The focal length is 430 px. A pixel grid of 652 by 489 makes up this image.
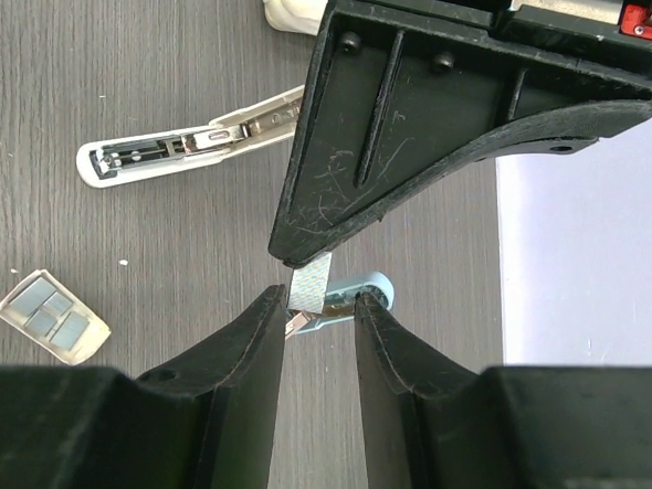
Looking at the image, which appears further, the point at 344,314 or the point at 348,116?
the point at 344,314

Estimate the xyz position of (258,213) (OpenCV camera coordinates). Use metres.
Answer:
(-0.058, -0.026, 0.367)

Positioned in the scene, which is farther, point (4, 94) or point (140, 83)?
point (140, 83)

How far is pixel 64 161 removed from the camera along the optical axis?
0.907 ft

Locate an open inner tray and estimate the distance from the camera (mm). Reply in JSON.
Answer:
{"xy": [52, 316], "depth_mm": 263}

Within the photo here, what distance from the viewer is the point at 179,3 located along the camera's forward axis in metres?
0.333

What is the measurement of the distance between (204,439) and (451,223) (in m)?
0.528

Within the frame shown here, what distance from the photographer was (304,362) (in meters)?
0.389

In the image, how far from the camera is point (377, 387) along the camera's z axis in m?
0.083

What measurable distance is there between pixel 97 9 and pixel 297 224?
0.262 metres

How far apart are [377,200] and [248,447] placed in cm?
8.5

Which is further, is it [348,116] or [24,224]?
[24,224]

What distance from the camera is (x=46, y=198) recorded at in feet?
0.883

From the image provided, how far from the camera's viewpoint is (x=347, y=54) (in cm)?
13.8

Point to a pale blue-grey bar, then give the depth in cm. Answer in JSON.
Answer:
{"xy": [378, 280], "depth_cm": 29.8}

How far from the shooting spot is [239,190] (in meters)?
0.357

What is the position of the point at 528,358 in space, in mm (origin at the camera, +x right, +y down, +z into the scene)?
(295, 166, 625)

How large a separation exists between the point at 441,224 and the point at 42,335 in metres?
0.426

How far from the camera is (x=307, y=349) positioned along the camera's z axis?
1.290 feet
